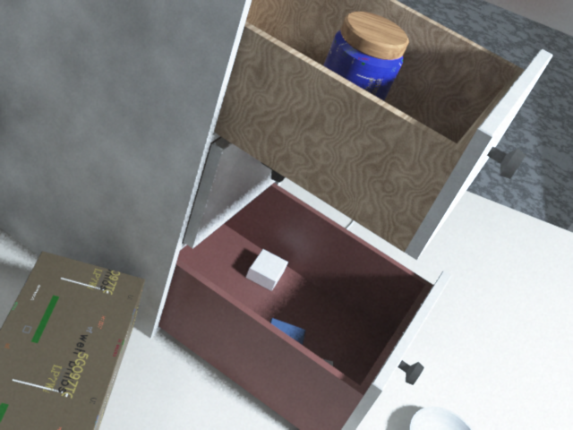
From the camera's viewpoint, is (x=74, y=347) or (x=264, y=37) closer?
(x=264, y=37)

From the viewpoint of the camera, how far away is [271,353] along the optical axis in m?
0.701

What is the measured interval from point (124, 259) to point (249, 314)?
0.153 meters

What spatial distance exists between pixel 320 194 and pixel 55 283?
0.297 m

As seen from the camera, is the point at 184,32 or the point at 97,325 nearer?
the point at 184,32

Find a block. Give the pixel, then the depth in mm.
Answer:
(267, 270), 866 mm

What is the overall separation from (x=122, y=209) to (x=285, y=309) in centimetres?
26.3

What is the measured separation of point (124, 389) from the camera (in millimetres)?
716

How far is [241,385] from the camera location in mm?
752

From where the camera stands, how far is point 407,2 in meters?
4.437

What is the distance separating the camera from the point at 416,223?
21.25 inches

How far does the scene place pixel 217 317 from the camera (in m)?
0.719

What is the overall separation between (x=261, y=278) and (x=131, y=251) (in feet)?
0.661

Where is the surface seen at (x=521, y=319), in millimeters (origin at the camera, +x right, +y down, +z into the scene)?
(347, 154, 996)

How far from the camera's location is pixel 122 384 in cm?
71.9

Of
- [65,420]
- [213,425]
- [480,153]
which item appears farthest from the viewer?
[213,425]

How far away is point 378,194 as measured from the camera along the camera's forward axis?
546 millimetres

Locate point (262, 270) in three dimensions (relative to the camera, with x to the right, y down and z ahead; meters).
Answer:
(-0.030, 0.071, 0.862)
